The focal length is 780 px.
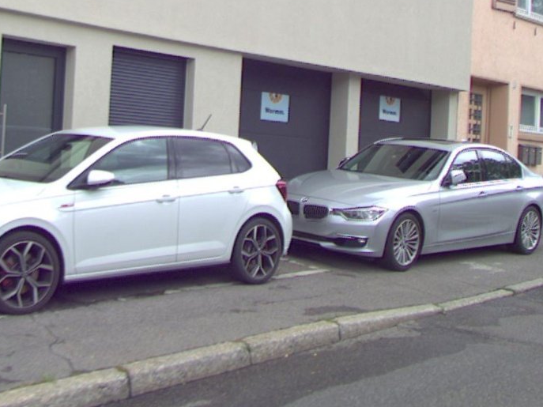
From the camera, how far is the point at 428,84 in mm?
13939

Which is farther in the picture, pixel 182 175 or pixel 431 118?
pixel 431 118

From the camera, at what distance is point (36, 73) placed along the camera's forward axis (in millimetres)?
8332

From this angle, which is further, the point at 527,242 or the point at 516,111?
the point at 516,111

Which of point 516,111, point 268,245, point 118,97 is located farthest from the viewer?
point 516,111

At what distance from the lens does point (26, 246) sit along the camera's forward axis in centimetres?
583

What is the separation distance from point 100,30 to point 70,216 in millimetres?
3207

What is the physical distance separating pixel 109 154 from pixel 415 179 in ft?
14.7

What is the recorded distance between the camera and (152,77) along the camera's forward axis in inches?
372

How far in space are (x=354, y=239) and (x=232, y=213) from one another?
6.39 feet

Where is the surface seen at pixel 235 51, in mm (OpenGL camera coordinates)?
(-489, 1921, -10233)

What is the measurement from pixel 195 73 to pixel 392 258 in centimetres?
325

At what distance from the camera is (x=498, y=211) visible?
409 inches

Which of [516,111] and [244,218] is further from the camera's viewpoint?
[516,111]

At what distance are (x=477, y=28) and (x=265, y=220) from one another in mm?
8828

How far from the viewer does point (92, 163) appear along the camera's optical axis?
6444mm

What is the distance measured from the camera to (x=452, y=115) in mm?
14539

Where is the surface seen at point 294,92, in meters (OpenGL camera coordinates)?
(0.33, 1.63, -11.96)

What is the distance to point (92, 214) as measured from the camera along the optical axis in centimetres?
627

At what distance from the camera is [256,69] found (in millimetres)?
11278

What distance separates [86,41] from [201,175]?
2.20 metres

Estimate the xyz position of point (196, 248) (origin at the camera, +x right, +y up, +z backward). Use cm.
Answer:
(-69, -39, -713)

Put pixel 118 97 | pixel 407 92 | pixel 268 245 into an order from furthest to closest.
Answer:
pixel 407 92 > pixel 118 97 > pixel 268 245
